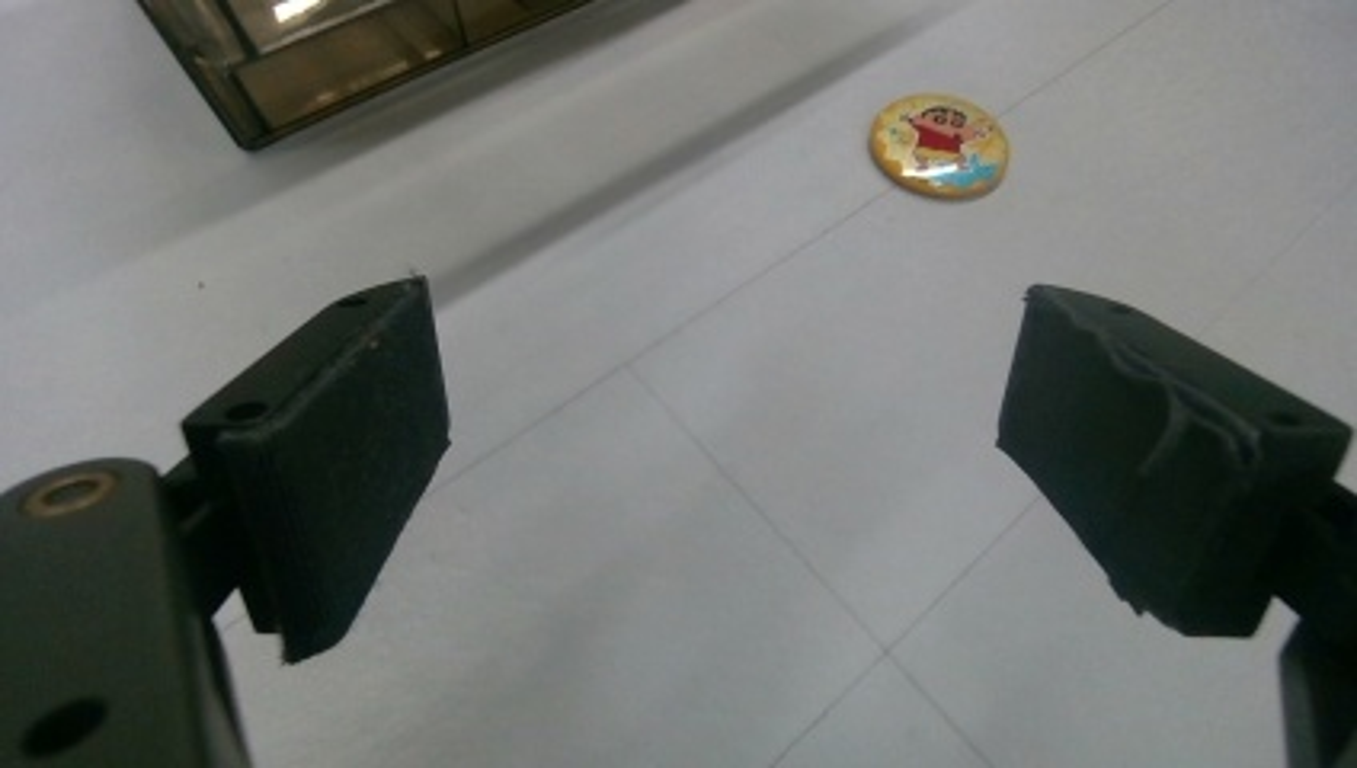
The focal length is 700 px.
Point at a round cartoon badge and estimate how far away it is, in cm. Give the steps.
Location: (939, 142)
Opposite edges: (872, 145), (1006, 145)
Apparent size = 1006 - 872 = 134 px
Actual size ≈ 4.3 cm
Depth = focal length × actual size / apparent size = 700 × 4.3 / 134 = 22.5 cm
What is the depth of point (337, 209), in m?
0.209
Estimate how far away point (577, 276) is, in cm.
19.8
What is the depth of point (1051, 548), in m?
0.161
